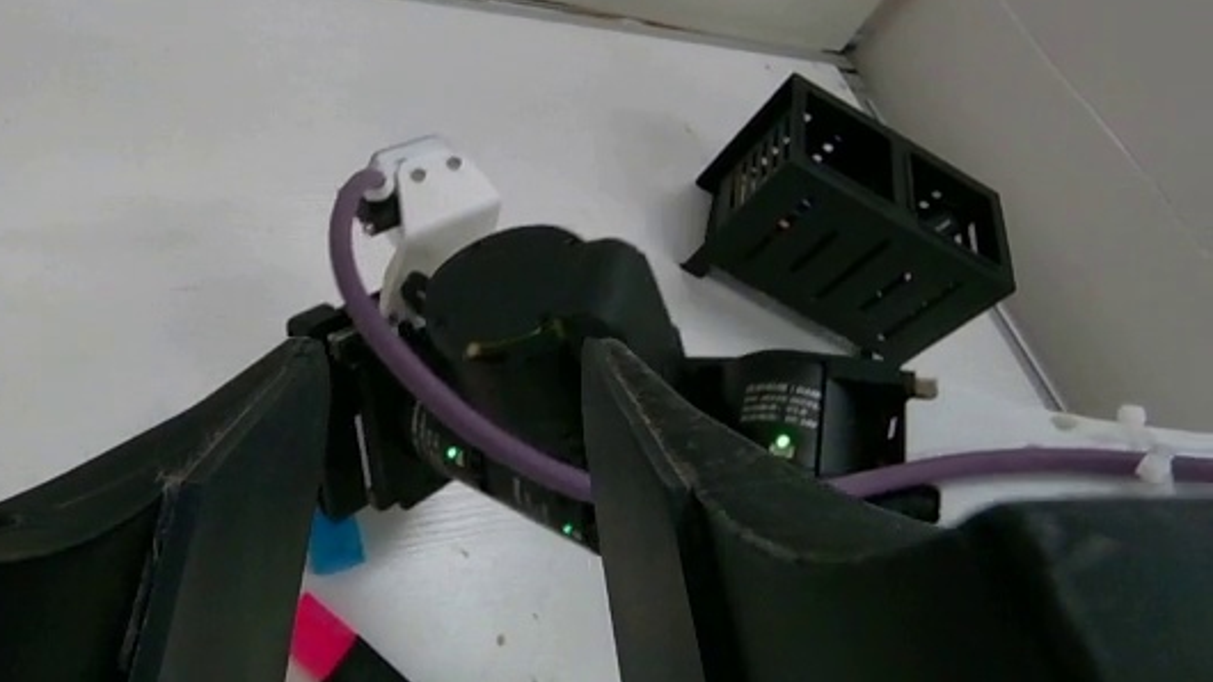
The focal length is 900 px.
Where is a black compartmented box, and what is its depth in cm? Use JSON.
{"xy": [838, 216], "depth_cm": 59.6}
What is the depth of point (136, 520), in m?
0.075
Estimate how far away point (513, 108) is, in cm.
70.0
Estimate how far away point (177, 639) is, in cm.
8.0
